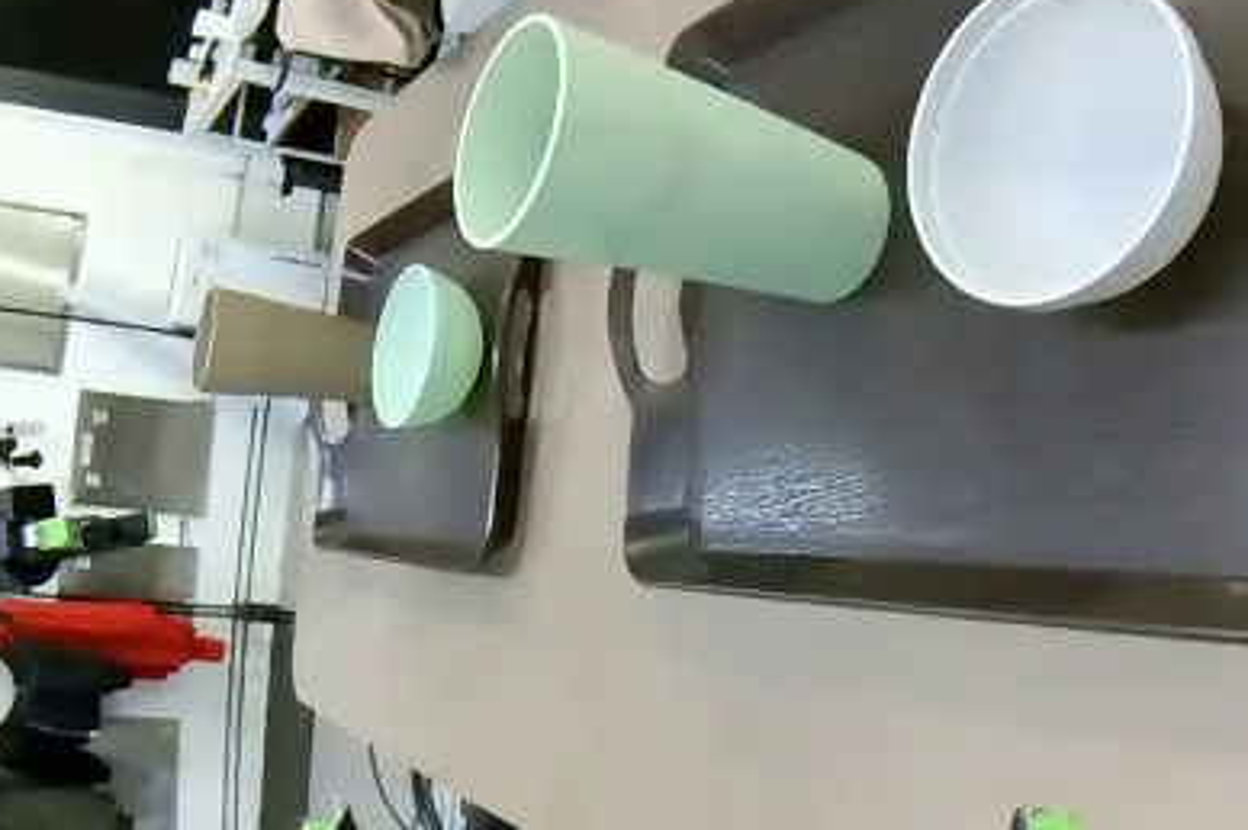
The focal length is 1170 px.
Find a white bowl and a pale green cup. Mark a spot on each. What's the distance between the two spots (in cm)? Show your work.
White bowl: pixel (1066, 123), depth: about 37.5 cm
Pale green cup: pixel (596, 156), depth: about 37.6 cm
Difference across the image: about 16.3 cm
Depth difference = 37.6 - 37.5 = 0.1 cm
Straight-line distance = sqrt(difference across the image^2 + depth difference^2) = sqrt(16.3^2 + 0.1^2) = 16.3 cm
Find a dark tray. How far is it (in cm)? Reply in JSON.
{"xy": [1204, 455], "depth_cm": 33.8}
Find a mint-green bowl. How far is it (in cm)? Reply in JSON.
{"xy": [432, 332], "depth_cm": 73.3}
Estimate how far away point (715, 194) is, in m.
0.409
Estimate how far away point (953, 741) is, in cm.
41.9
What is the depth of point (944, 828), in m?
0.418
